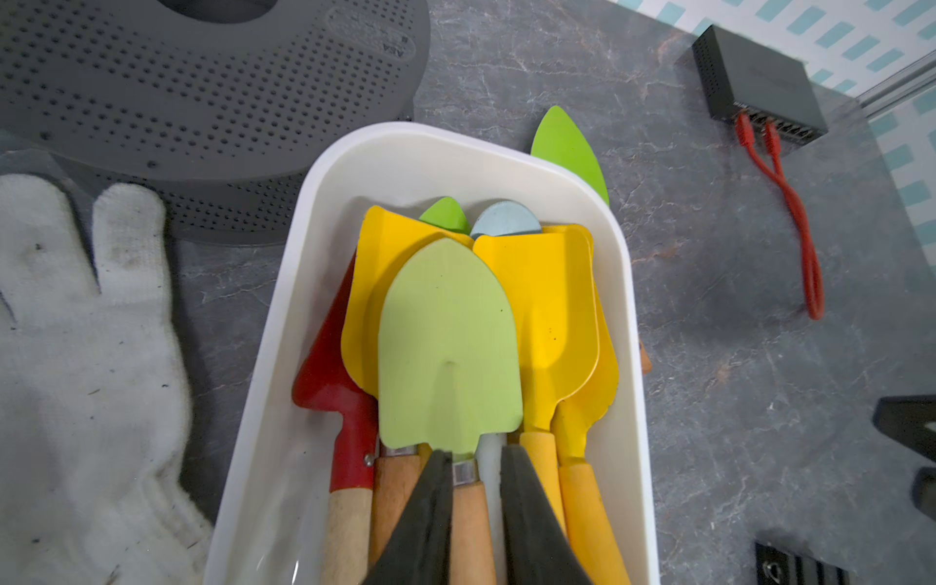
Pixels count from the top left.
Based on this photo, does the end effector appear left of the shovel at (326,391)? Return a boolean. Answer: False
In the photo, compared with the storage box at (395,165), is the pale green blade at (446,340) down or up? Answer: Down.
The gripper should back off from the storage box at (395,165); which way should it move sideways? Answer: Right.
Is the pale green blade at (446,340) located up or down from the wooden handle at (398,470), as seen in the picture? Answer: Up.
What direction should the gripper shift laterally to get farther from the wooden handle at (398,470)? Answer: Right.
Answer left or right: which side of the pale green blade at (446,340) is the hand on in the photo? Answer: Right.
